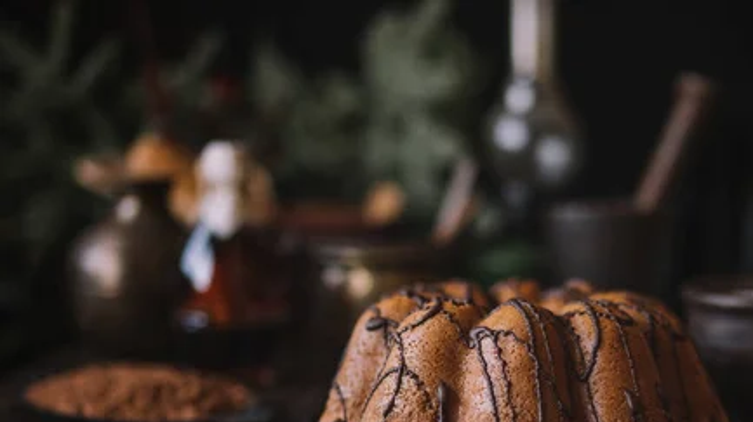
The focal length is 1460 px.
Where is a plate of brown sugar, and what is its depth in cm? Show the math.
Position in the image: (145, 396)
Edges: (25, 391), (270, 408)
Size in pixels = √((270 − 25)² + (408 − 391)²) = 246 px
Real size ≈ 16.4 cm
Distance from the camera = focal length × real size / size in pixels = 1460 × 16.4 / 246 = 97.3 cm
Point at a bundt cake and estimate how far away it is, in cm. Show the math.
Position in the image: (520, 384)
Edges: (336, 381), (715, 395)
Size in pixels = √((715 − 336)² + (395 − 381)²) = 379 px
Real size ≈ 20.9 cm
Distance from the camera = focal length × real size / size in pixels = 1460 × 20.9 / 379 = 80.5 cm
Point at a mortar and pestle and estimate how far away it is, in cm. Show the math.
Position in the image: (630, 221)
Edges: (585, 278), (713, 85)
Size in pixels = √((713 − 585)² + (278 − 85)²) = 232 px
Real size ≈ 17.7 cm
Distance from the camera = focal length × real size / size in pixels = 1460 × 17.7 / 232 = 111.4 cm
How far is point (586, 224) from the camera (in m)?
1.104
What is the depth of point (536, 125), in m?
1.251
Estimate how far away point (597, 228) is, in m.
1.100
